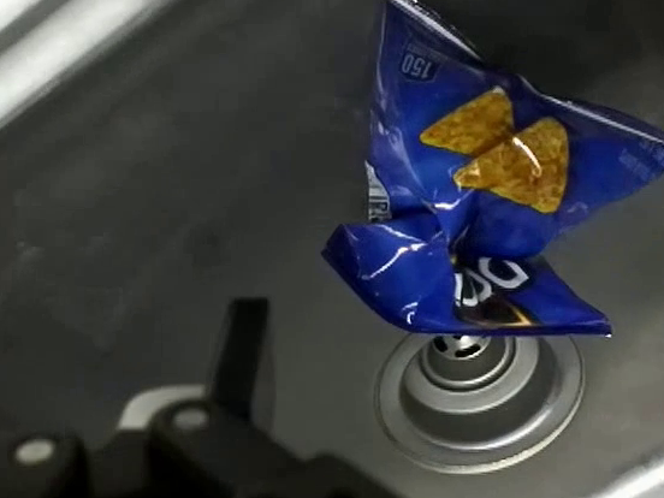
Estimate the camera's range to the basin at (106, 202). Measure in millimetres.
395 millimetres.
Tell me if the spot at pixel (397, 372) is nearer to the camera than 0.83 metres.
yep
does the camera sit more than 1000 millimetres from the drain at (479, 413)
nope
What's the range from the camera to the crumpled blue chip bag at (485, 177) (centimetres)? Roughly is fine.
It's roughly 34 centimetres from the lens.
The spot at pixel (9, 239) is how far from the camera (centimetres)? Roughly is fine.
40 centimetres.
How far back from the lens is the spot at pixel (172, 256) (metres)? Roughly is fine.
About 0.41 metres from the camera.
